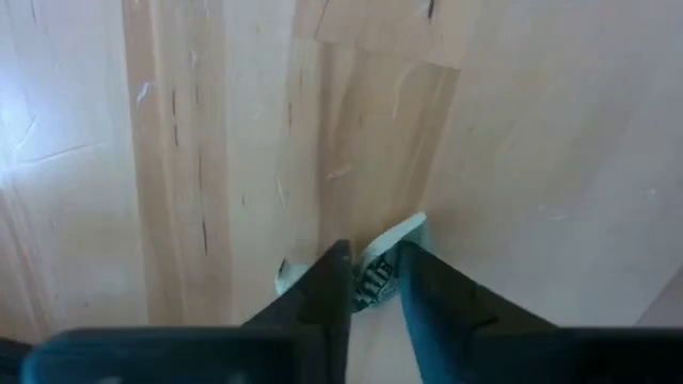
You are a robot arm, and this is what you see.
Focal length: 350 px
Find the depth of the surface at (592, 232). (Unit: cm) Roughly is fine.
Roughly 10 centimetres from the viewpoint.

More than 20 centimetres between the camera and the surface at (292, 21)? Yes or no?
no

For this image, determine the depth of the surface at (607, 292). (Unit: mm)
109 millimetres or so.

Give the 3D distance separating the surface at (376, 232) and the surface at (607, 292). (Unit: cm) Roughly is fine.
My estimate is 8 centimetres.

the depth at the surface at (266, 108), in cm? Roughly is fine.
Its depth is about 10 centimetres.

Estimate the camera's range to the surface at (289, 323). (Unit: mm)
It's about 59 millimetres away.

